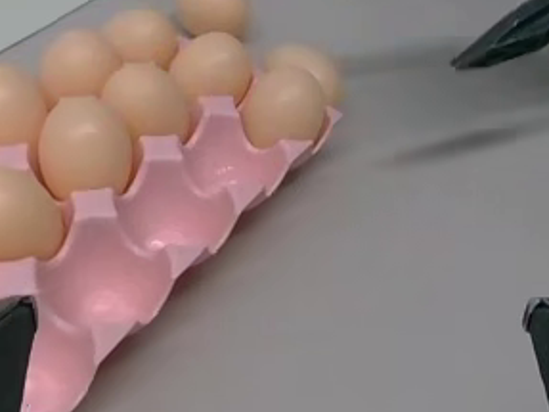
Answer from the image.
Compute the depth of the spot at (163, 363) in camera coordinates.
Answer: Around 27.3 centimetres
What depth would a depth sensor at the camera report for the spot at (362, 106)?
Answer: Around 41.1 centimetres
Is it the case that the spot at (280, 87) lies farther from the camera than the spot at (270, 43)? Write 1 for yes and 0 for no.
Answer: 0
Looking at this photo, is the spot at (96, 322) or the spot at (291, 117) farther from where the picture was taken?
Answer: The spot at (291, 117)
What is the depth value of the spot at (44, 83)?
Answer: Around 33.7 centimetres
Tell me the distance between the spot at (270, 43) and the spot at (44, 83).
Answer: Around 15.3 centimetres
